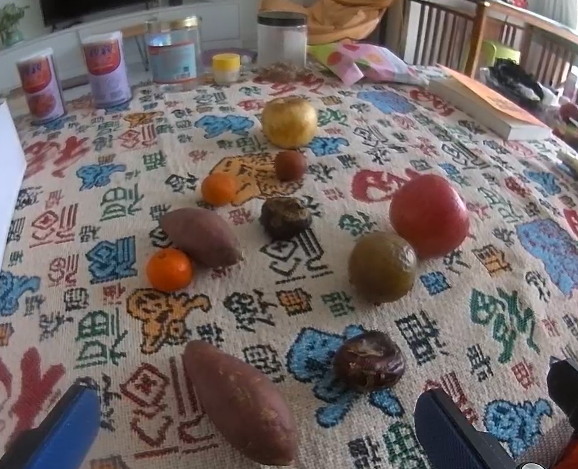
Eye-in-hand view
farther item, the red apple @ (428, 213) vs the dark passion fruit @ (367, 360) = The red apple
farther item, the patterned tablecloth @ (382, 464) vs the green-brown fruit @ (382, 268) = The green-brown fruit
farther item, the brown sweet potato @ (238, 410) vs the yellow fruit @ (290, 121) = The yellow fruit
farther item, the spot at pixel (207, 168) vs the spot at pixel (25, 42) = The spot at pixel (25, 42)
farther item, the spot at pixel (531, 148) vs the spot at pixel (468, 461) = The spot at pixel (531, 148)
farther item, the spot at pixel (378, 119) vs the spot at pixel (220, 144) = The spot at pixel (378, 119)
